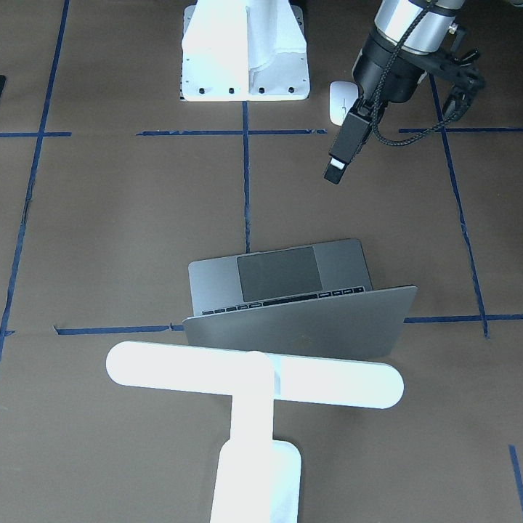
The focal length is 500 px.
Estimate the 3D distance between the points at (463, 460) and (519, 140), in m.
0.641
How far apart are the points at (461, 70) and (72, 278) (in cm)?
67.5
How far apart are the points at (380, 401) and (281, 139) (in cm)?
66.2
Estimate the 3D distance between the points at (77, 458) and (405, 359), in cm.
53.0
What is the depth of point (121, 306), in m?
0.844
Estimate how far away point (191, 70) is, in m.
1.043
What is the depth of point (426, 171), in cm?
97.7
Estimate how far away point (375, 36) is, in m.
0.530
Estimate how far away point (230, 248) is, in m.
0.891
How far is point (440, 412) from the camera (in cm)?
78.8
